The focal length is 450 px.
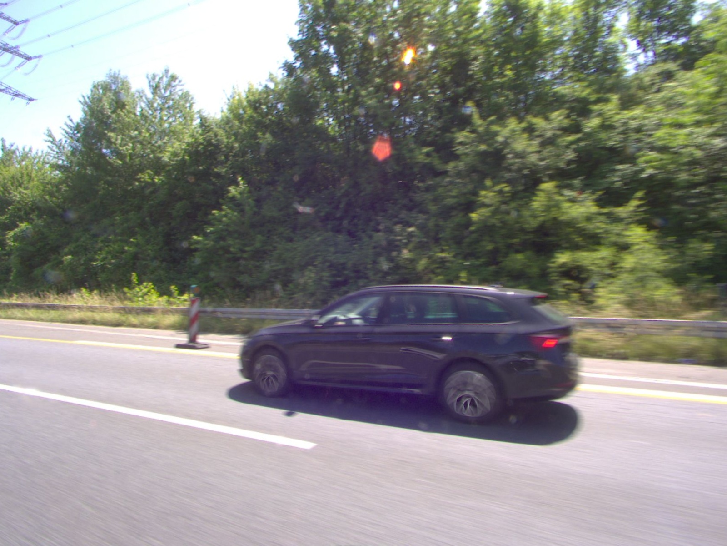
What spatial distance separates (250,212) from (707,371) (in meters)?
16.4

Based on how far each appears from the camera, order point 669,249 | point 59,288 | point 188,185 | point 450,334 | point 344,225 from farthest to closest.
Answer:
point 59,288 → point 188,185 → point 344,225 → point 669,249 → point 450,334

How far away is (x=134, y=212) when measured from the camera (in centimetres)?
2494

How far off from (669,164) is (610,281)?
126 inches

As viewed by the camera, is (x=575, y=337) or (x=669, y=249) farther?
(x=669, y=249)

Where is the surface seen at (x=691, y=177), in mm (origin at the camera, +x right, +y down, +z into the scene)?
(8424, -2363, 11852)

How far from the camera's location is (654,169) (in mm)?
13066

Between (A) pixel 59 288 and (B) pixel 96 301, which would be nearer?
(B) pixel 96 301

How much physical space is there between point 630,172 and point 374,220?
8.75 m

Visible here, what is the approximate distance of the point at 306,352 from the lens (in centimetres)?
577

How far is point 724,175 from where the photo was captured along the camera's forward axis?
12208 mm

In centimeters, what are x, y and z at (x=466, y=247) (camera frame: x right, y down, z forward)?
(321, -75, 1404)

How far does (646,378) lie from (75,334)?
591 inches

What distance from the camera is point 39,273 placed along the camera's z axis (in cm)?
2595

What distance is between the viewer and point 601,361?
4.58 m

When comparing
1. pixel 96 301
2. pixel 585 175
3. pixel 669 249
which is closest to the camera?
pixel 669 249

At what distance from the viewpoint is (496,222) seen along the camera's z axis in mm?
13154

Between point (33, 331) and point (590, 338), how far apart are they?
1694 cm

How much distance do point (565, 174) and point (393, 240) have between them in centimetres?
582

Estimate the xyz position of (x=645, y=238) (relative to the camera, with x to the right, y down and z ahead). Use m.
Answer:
(7.45, -0.86, 12.12)

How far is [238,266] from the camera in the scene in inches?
781

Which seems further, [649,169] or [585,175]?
[585,175]

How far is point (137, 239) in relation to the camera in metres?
25.9
